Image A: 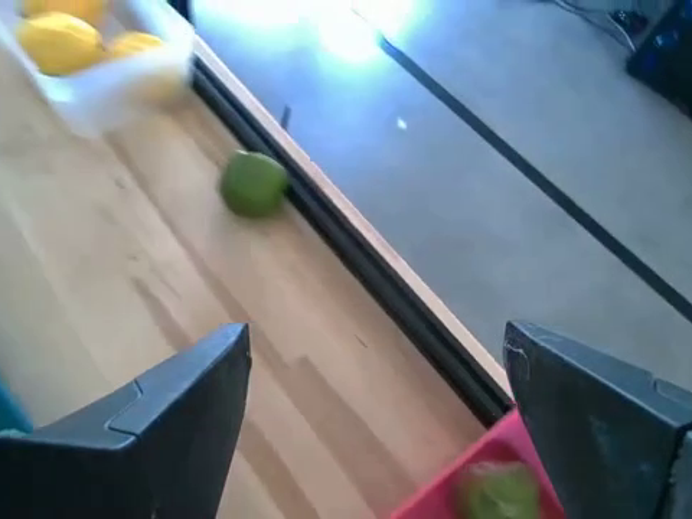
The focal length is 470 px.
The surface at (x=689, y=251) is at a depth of 1.7 m.
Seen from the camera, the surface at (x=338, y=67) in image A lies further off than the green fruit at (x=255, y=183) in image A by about 1.6 m.
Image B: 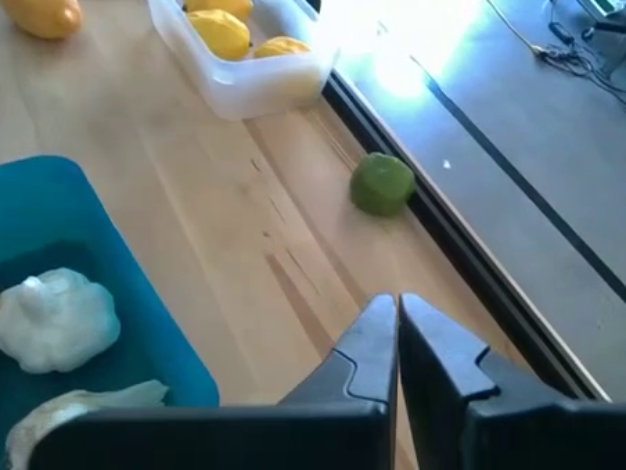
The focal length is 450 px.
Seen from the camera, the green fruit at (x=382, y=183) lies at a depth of 0.4 m.
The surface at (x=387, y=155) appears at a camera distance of 0.4 m.
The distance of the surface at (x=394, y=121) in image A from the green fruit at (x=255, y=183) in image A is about 1.5 m.
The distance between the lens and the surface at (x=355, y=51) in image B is 2.2 m.
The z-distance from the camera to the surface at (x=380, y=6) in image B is 2.5 m.
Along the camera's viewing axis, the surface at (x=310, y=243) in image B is 0.4 m out.
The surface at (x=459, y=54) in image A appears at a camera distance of 2.1 m.
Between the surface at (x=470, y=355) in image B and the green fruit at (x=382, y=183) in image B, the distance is 0.3 m.
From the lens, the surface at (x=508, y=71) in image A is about 2.1 m away.
